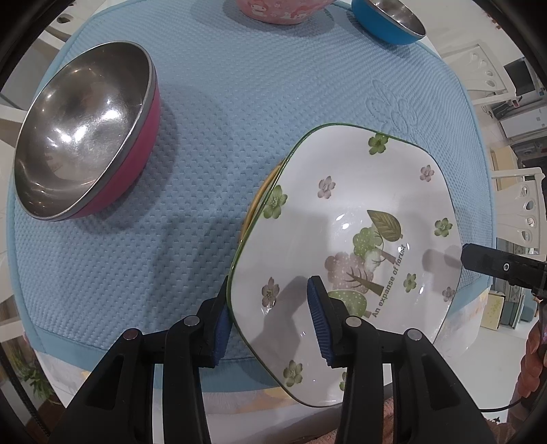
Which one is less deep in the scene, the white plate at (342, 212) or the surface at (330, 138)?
The surface at (330, 138)
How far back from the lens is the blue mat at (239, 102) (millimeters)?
134 millimeters
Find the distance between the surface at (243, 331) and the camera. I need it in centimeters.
8.8 centimeters
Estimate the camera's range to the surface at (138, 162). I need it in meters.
0.093 meters
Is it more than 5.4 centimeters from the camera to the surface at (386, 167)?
Yes
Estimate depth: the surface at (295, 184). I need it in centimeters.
10.0 centimeters
